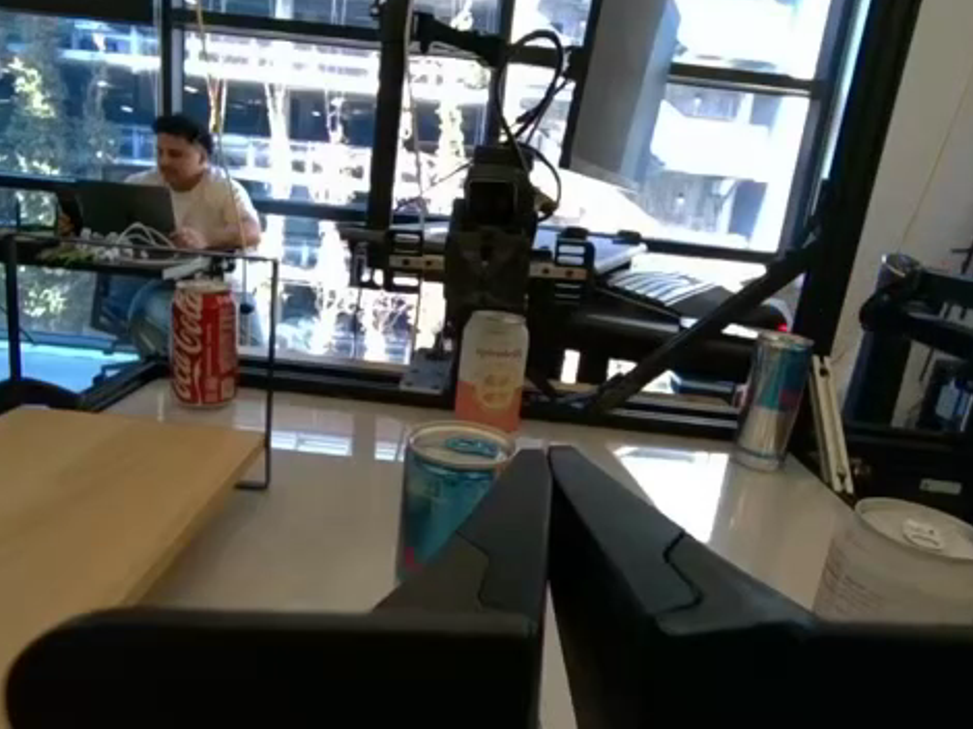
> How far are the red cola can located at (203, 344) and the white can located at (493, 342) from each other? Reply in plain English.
Straight line: 28.2 centimeters.
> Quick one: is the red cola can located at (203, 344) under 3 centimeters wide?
no
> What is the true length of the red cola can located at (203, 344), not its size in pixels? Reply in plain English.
It's about 12.5 centimeters long.
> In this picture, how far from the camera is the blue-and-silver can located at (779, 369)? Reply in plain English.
Approximately 66.0 centimeters.
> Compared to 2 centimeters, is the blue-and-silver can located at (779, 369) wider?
yes
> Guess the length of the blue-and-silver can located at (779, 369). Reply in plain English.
Maybe 14.0 centimeters.
